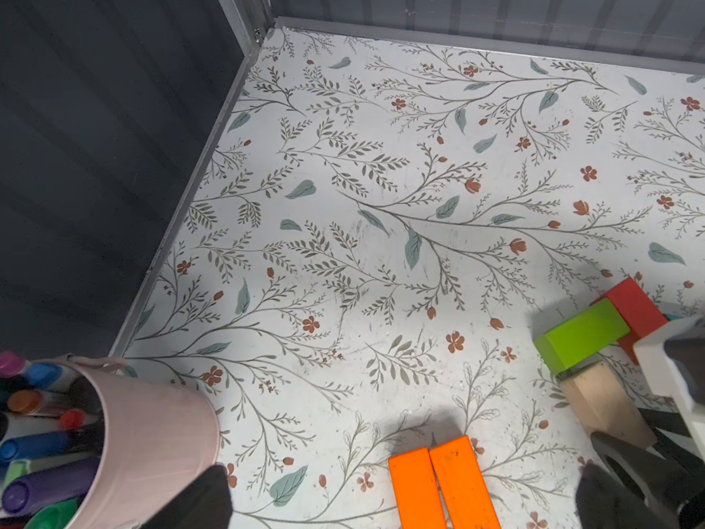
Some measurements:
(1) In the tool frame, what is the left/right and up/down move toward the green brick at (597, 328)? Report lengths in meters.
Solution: 0.151 m to the right, 0.067 m down
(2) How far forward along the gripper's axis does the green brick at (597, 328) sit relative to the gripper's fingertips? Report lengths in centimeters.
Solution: around 16.7 cm
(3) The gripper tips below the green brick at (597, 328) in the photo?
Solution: yes
